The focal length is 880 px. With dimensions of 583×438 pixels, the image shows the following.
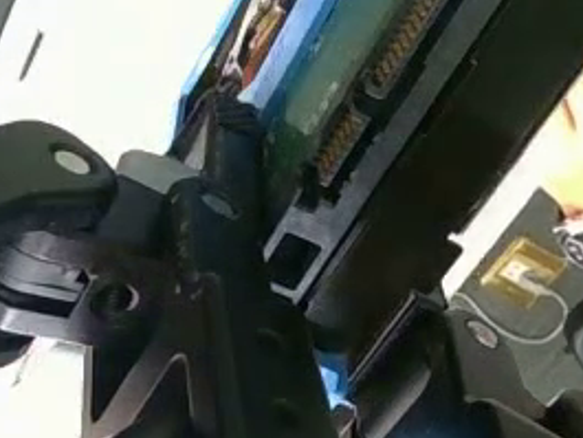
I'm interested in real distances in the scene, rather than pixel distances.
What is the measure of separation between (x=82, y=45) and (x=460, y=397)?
1.297ft

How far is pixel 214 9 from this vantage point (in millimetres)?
457

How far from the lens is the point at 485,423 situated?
0.334ft

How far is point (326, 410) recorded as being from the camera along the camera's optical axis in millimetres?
85

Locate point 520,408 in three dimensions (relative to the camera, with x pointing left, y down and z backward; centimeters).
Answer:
(-3.0, 2.5, -11.6)

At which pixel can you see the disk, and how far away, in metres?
(427, 42), 0.118 metres

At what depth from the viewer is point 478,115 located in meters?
0.120

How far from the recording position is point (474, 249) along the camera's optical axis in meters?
0.540

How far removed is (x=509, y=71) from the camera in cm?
11.7

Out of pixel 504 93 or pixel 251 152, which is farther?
pixel 251 152

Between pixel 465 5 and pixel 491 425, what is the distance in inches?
2.09

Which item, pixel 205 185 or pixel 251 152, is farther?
pixel 251 152

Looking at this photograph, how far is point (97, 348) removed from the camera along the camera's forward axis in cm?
10.8

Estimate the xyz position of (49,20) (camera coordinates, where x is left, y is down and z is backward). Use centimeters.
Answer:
(12.8, -10.4, -45.6)

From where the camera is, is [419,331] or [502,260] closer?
[419,331]

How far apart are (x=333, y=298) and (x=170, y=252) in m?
0.032

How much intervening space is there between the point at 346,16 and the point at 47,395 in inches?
19.83

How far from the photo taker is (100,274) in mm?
108
